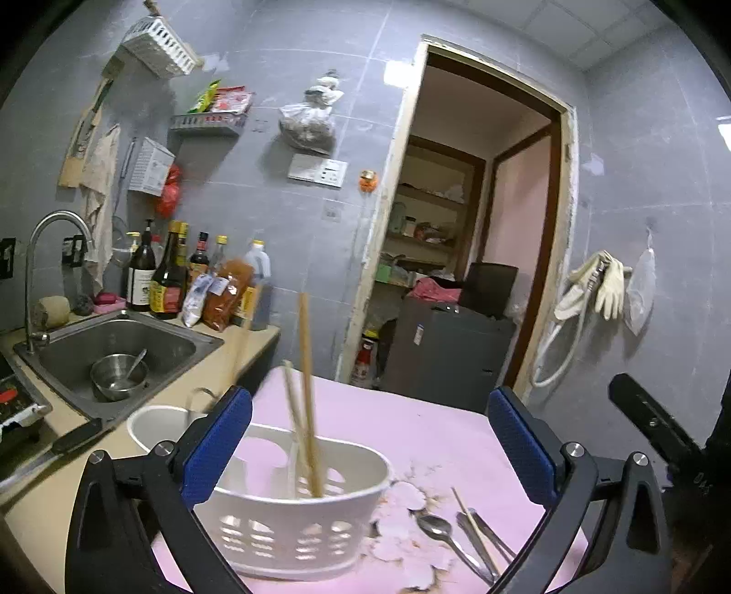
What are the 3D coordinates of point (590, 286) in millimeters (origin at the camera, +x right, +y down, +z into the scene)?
(767, -76, 740)

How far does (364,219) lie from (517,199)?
126.1 cm

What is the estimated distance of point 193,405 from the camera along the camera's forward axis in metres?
0.35

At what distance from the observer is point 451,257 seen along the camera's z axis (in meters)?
2.18

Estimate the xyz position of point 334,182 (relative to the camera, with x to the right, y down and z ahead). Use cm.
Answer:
(-9.9, -38.5, 79.1)

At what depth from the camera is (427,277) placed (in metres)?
2.06

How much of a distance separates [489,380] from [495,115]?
1894 millimetres

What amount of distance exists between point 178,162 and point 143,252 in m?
0.39

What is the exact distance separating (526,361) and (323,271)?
0.85m

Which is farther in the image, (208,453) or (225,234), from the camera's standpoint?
(225,234)

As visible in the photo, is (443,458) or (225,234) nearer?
(443,458)

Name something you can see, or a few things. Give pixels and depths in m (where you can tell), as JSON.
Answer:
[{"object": "dark cabinet", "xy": [448, 352], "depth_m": 1.316}, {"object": "white bowl", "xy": [156, 425], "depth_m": 0.154}, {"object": "knife", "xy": [55, 448]}, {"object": "white slotted utensil holder", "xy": [293, 526], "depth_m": 0.132}, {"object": "steel sink", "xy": [69, 347]}, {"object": "metal spoon", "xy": [437, 526], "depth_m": 0.242}]

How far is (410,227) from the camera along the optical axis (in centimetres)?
212.3

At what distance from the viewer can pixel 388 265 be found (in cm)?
207.5

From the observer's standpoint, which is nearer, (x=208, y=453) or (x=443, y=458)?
(x=208, y=453)

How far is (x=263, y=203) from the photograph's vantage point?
788mm

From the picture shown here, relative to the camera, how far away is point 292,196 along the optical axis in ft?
2.60

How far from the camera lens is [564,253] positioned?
34.97 inches
